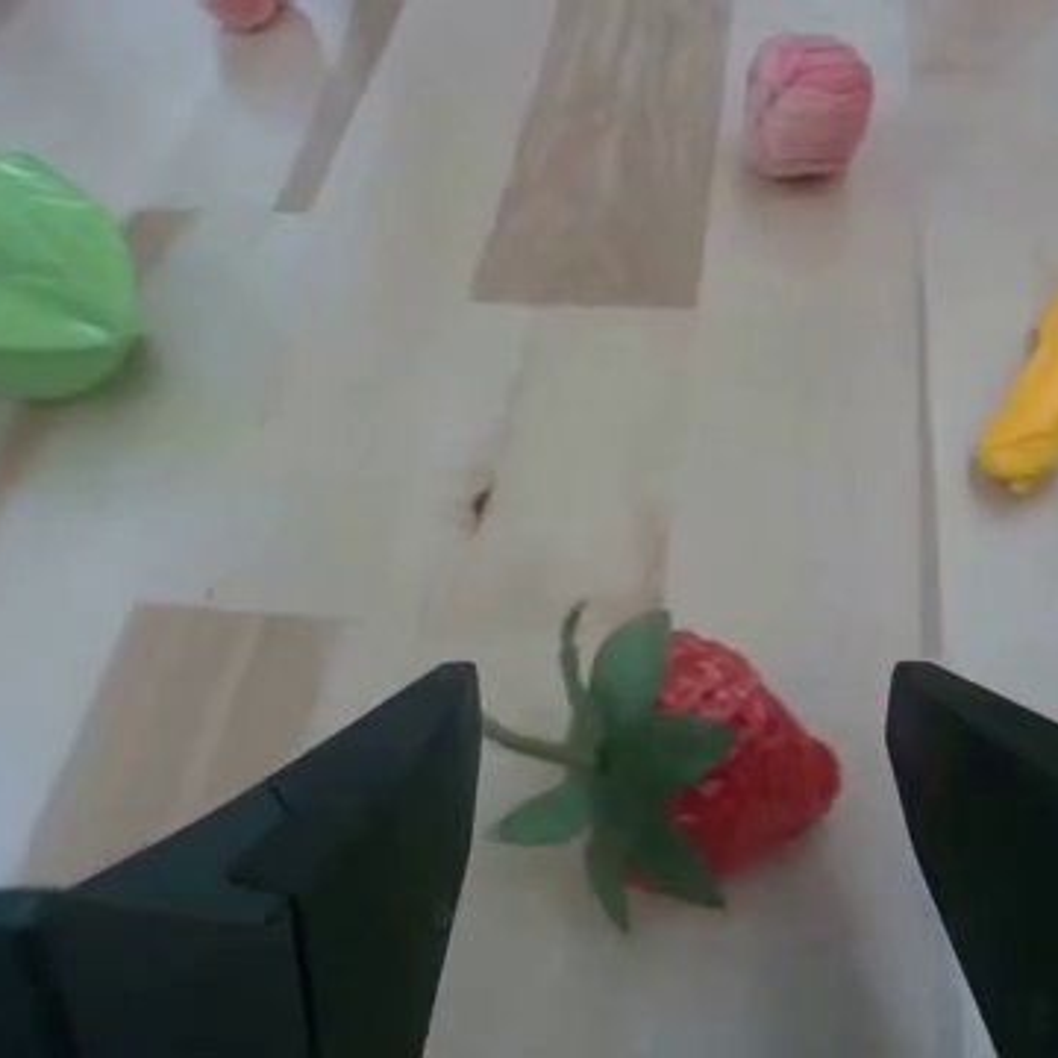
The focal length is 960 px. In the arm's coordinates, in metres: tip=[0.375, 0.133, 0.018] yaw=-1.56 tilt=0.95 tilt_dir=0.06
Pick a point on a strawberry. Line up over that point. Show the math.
Strawberry: at (680, 771)
Spot straight below the gripper: (686, 715)
Gap right in the picture: about -0.001 m
Gap up in the picture: about -0.006 m
Picture right, in the arm's axes = (cos(yaw), sin(yaw)) = (cos(-1.56), sin(-1.56)) = (0.011, -1.000)
Picture up, in the arm's axes = (-sin(yaw), cos(yaw)) = (1.000, 0.011)
Move = gap right * picture right + gap up * picture up = -0.001 * (0.011, -1.000) + (-0.006) * (1.000, 0.011) = (-0.006, 0.001) m
New position = tip + move = (0.375, 0.133) + (-0.006, 0.001) = (0.369, 0.134) m
Distance to move = sqrt((-0.006)^2 + 0.001^2) = 0.006 m
Lined up before the move (within 0.02 m)? 0.006 < 0.02, so yes
